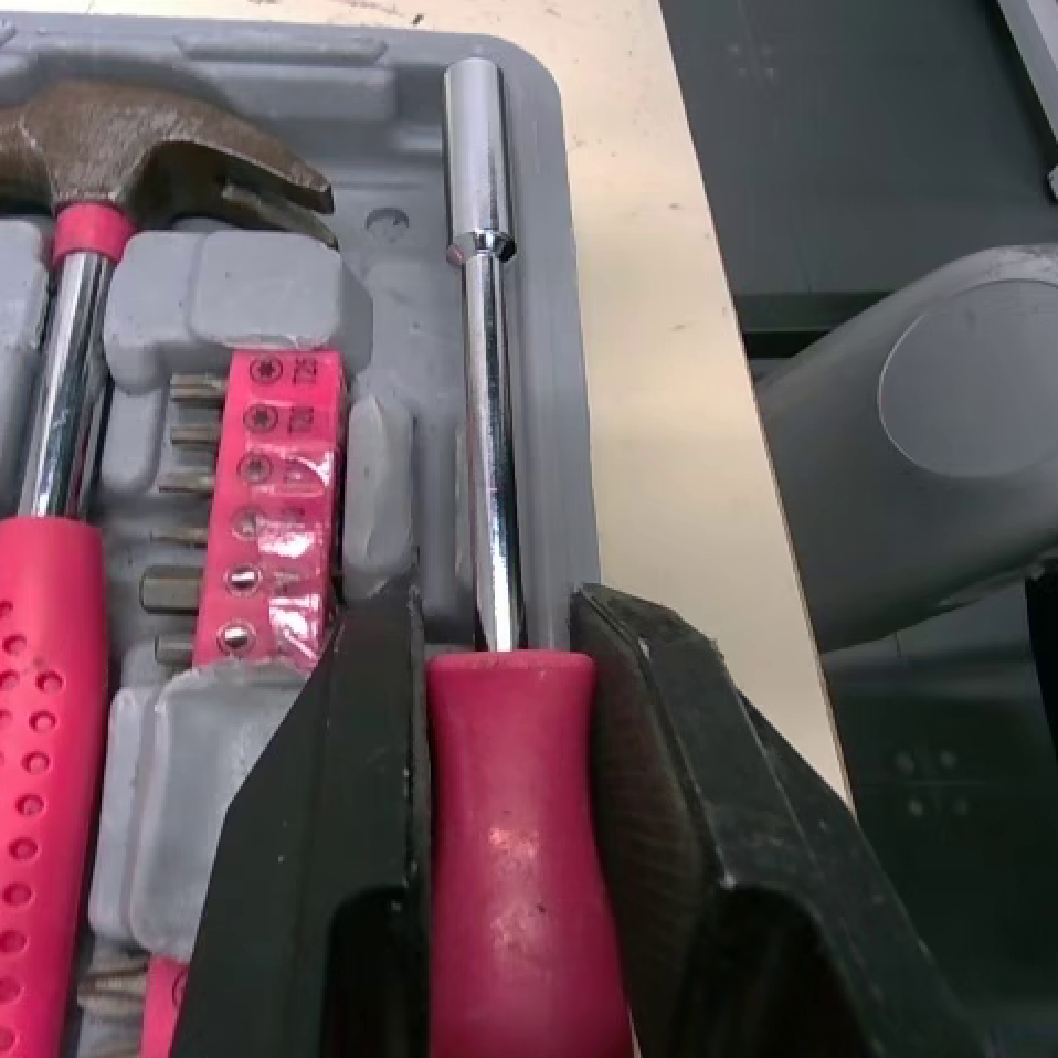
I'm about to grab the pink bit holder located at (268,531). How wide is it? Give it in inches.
0.6 in

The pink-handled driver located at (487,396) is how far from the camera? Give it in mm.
111 mm

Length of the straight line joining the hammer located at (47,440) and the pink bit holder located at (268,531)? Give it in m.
0.034 m

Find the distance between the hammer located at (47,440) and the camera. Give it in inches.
4.6 in

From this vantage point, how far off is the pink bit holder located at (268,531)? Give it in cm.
11.2 cm

